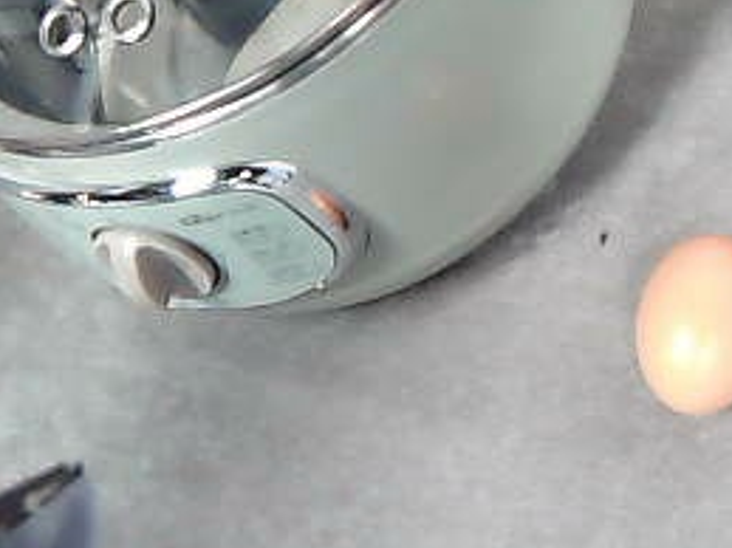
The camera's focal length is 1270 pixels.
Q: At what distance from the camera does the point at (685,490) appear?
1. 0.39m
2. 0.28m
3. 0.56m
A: 1
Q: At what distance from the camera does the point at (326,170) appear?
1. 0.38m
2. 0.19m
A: 1
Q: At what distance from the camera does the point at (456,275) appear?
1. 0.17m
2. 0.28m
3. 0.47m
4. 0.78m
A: 3
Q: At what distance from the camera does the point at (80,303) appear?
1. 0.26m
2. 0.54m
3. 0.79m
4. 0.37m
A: 2
